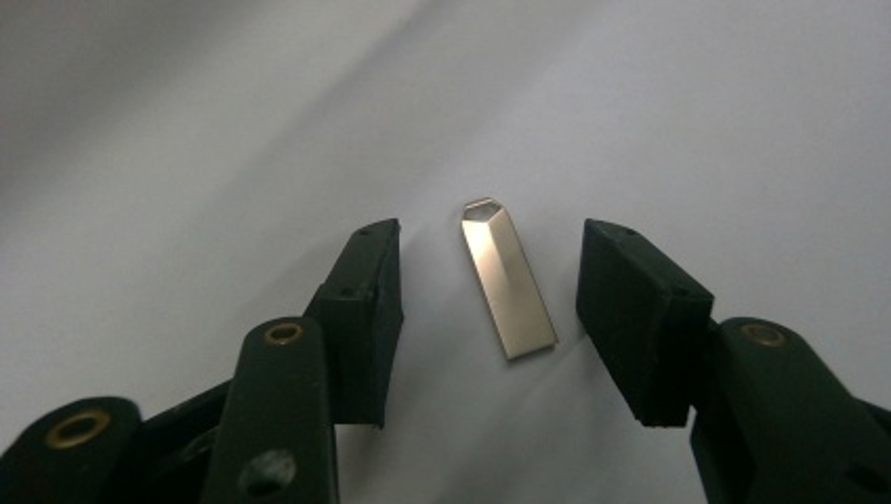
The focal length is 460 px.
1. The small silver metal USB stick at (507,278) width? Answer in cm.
1.2 cm
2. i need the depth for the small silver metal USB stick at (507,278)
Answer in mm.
109 mm
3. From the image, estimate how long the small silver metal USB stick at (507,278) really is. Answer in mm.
39 mm
